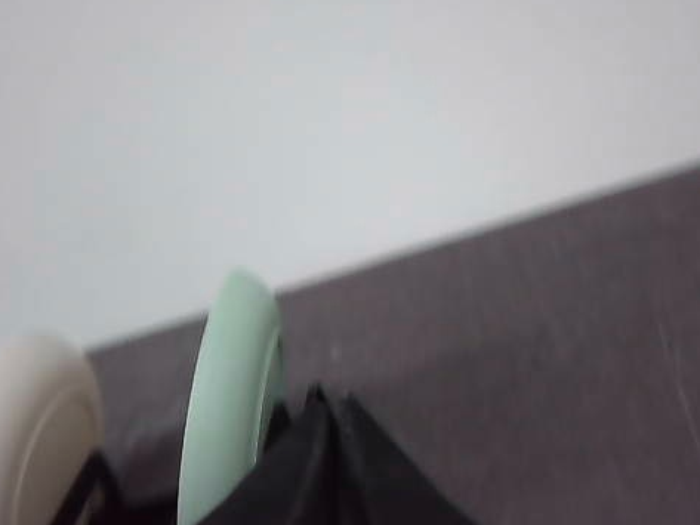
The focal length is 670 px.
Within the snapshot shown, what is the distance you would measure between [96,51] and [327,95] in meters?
0.25

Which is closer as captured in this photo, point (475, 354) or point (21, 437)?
point (21, 437)

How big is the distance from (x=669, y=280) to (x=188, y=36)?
0.52 meters

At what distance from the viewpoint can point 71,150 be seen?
2.476 ft

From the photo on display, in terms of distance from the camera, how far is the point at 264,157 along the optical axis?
0.75 metres

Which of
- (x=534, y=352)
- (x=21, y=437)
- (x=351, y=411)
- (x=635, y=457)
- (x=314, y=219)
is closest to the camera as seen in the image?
(x=351, y=411)

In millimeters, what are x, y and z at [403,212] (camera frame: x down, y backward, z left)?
(-59, -778, -62)

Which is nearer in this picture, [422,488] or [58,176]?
[422,488]

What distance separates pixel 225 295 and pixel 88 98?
0.48 meters

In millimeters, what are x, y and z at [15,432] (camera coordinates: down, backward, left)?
(97, -376, 190)

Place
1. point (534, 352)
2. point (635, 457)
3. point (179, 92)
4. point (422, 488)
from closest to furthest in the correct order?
point (422, 488)
point (635, 457)
point (534, 352)
point (179, 92)

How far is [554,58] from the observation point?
0.70 meters

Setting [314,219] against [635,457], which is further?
[314,219]

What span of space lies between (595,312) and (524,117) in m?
0.26

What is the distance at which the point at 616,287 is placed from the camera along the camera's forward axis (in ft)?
1.90

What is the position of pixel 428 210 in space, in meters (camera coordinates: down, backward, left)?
(-0.060, -0.777, -0.091)

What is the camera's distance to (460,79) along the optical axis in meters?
0.71

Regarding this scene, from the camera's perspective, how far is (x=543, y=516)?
0.40 m

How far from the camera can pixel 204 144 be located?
74.9cm

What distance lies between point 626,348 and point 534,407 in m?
0.09

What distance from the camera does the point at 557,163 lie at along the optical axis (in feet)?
2.46

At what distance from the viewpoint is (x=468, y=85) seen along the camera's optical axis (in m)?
0.72

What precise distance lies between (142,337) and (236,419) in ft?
1.77
